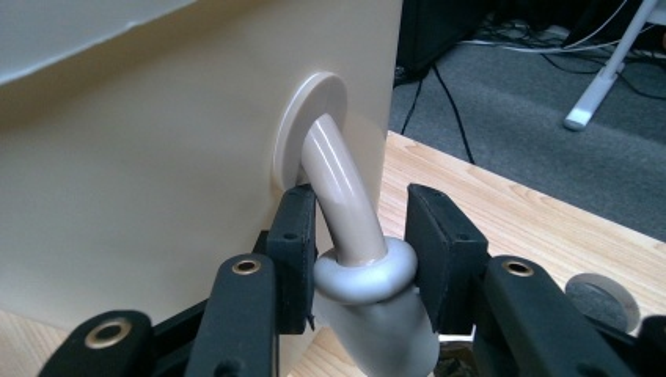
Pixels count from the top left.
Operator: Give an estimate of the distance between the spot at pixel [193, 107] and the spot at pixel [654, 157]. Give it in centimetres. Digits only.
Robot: 151.1
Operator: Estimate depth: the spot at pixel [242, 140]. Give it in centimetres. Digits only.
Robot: 9.2
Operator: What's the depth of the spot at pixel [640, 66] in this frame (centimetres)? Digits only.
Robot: 142.7
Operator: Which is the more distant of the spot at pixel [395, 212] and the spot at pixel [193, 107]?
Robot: spot at pixel [395, 212]
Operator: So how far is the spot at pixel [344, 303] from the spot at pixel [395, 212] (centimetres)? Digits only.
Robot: 26.8
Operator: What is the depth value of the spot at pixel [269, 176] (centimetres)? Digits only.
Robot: 10.9
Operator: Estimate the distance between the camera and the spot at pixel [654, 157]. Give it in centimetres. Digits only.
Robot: 111.8
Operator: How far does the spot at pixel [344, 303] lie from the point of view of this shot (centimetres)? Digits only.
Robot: 8.9
